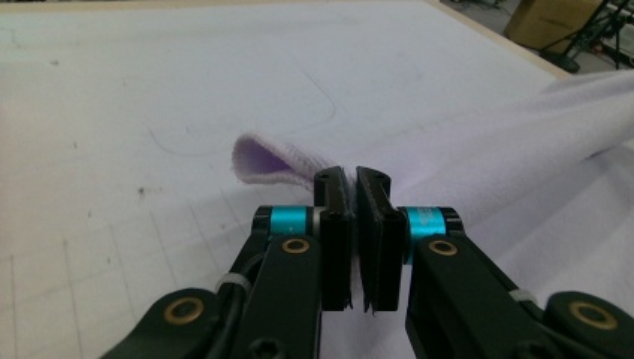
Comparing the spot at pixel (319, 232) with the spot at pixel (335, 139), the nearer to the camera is the spot at pixel (319, 232).
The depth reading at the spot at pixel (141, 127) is 8.6 inches.
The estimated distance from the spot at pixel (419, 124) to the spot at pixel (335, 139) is 3.3 inches.
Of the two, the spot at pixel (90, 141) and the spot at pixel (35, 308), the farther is the spot at pixel (90, 141).
